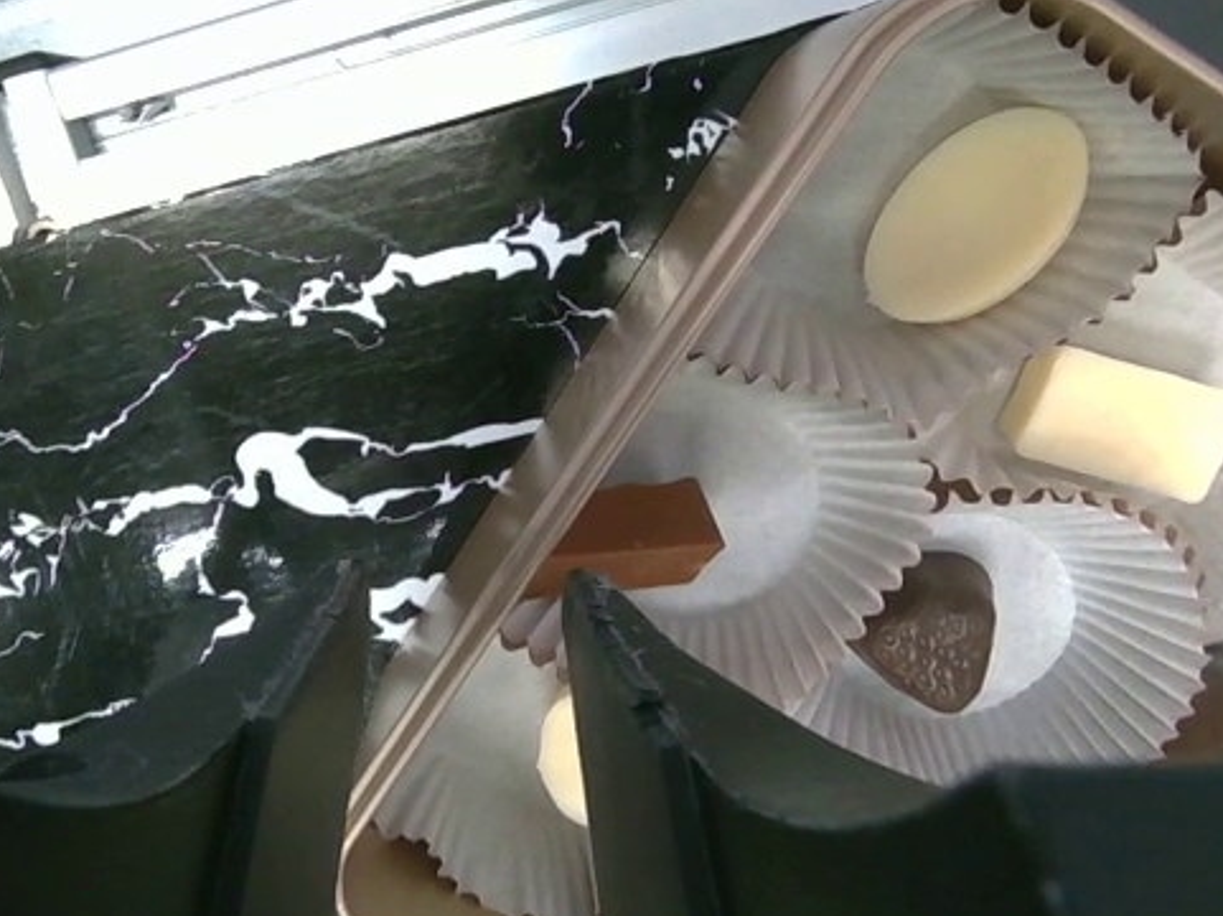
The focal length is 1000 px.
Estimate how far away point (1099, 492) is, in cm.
17.1
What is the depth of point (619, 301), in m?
0.187
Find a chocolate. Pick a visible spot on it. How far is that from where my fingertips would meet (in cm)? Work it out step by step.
Where the fingertips would meet: pixel (466, 601), depth ≈ 14.9 cm
Chocolate: pixel (929, 639), depth ≈ 19.3 cm
Forward = object depth − fingertip depth = 19.3 − 14.9 = 4.4 cm
Right of the fingertips ≈ 9.0 cm
Down from the fingertips ≈ 1.3 cm
Straight-line distance = √(forward² + right² + down²) = √(4.4² + 9.0² + 1.3²) = 10.1 cm
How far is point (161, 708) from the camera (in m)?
0.092
